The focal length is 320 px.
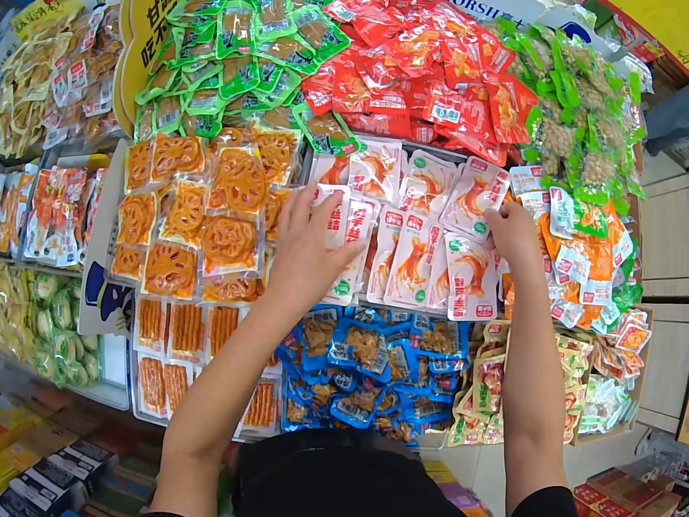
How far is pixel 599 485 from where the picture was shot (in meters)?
1.203

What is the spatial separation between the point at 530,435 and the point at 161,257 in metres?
0.522

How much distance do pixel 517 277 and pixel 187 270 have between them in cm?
42.3

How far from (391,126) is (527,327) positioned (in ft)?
1.105

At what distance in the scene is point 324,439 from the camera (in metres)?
0.419

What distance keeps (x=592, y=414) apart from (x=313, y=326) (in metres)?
0.654

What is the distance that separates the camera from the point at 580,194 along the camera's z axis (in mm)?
407

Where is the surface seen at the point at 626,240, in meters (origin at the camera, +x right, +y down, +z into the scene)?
(0.506, -0.050, 0.424)

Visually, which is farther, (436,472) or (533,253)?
(436,472)

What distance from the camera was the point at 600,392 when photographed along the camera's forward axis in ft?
1.733

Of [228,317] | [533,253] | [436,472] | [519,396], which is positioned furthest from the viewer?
[436,472]

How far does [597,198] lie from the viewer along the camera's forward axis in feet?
1.320

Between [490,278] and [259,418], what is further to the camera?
[259,418]

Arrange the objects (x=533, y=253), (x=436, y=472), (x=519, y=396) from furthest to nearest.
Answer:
(x=436, y=472) → (x=533, y=253) → (x=519, y=396)

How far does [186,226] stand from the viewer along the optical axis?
1.313 ft

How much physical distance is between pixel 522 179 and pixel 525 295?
0.216 metres

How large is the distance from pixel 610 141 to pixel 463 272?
348 millimetres

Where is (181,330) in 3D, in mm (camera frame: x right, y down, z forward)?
(-279, 111, 487)

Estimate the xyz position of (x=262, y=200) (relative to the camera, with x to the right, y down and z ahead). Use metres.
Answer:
(-0.112, -0.079, 0.425)

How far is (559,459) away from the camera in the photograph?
0.244m

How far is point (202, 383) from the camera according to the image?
295mm

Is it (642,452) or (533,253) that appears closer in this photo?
(533,253)

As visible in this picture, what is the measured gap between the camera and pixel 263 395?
513 mm
